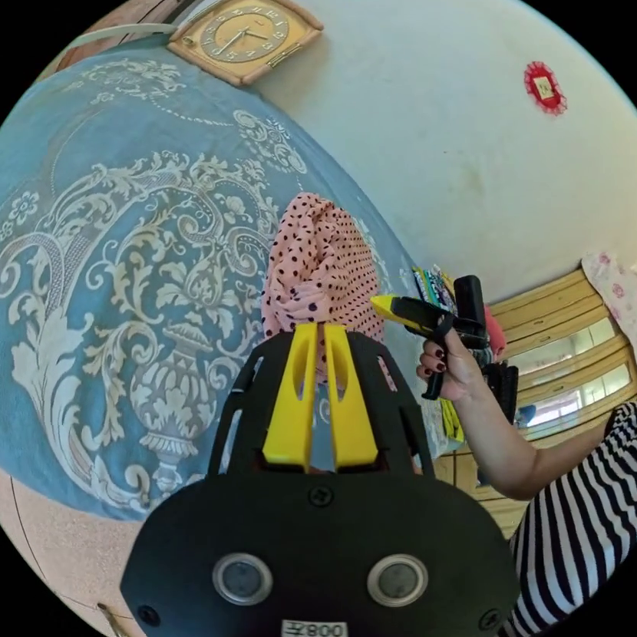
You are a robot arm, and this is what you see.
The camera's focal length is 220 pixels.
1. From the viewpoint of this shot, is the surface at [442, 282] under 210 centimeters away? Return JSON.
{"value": true}
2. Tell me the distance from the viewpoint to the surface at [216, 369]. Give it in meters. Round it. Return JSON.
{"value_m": 0.17}
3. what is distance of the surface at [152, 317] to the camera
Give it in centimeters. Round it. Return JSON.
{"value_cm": 14}
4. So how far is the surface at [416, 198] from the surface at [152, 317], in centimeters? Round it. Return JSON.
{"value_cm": 103}
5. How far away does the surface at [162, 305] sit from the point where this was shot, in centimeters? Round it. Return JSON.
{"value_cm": 15}
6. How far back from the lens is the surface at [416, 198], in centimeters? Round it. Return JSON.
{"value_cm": 82}
